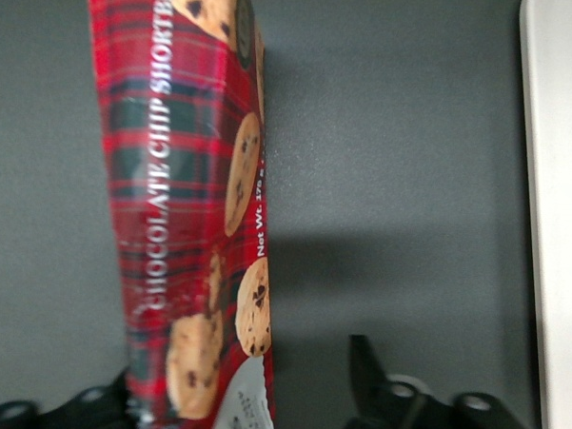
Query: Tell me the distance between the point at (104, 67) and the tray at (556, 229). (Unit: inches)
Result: 8.2 inches or so.
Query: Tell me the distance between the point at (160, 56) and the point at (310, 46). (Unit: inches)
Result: 4.3 inches or so.
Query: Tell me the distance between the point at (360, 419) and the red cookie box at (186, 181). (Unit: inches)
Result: 2.9 inches or so.
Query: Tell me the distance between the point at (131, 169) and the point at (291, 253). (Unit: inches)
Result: 4.2 inches or so.
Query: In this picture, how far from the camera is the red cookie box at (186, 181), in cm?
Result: 9.8 centimetres, roughly.
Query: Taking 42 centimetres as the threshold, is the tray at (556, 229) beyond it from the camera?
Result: no
